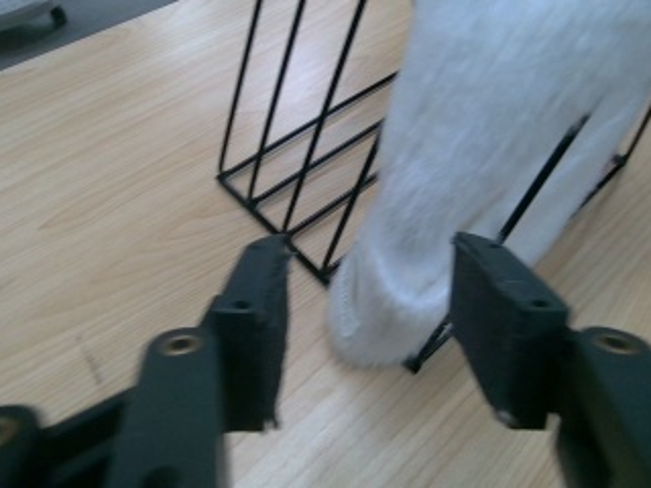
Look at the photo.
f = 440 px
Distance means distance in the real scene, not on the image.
Tell me the distance between pixel (x=298, y=299) and pixel (x=180, y=159). Round it.
That's roughly 13 centimeters.
Could you estimate how far pixel (x=298, y=299) is from the camera? Round it.
About 22 centimeters.
What's the range from the camera to pixel (x=37, y=377)? Round it.
Looks like 20 centimeters.
checking depth order, pixel (x=33, y=86) or pixel (x=407, y=413) nearer the camera?
Pixel (x=407, y=413).
i need the depth for pixel (x=220, y=267)
Round it.
The depth is 23 centimeters.
What's the depth of pixel (x=33, y=462) in this frame? Round it.
The depth is 6 centimeters.
Quick one: depth of pixel (x=180, y=159)? Round it.
Depth: 28 centimeters.
how far pixel (x=33, y=86) from pixel (x=220, y=267)
Round it.
~23 centimeters
